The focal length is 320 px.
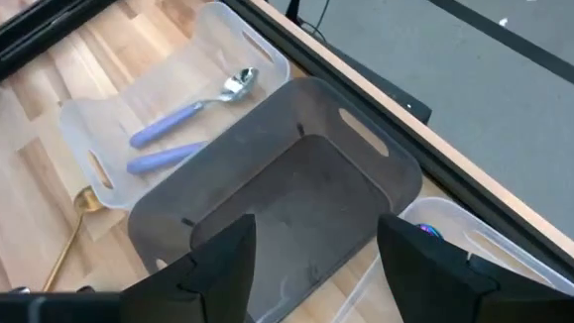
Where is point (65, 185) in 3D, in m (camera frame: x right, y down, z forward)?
(-0.254, 0.028, 0.370)

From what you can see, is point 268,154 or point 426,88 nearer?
point 268,154

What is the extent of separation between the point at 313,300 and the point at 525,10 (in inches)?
64.55

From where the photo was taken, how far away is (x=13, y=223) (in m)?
0.362

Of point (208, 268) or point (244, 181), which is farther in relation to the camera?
point (244, 181)

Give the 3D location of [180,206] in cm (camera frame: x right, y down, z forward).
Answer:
(-9.6, 4.1, 29.1)

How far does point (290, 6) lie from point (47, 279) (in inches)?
30.10

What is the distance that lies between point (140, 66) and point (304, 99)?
25.7 cm

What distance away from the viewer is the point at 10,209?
1.214ft

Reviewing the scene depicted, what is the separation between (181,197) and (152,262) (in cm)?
6.2

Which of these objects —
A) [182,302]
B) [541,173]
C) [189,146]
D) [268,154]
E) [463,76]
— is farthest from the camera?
[463,76]

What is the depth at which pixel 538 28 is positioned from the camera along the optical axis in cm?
130.2

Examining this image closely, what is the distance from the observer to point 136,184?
354 mm

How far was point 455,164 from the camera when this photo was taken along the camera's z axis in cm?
28.0

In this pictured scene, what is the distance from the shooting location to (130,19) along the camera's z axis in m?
0.464

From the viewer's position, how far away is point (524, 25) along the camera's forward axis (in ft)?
4.328

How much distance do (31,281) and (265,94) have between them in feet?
1.032

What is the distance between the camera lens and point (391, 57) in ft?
4.443

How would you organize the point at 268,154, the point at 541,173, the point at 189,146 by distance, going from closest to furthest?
the point at 268,154, the point at 189,146, the point at 541,173

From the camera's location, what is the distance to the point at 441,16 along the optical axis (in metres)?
1.401

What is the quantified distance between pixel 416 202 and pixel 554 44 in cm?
150.9

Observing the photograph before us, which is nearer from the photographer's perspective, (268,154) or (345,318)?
(345,318)

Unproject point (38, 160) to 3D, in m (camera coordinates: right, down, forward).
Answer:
(-0.302, -0.002, 0.392)
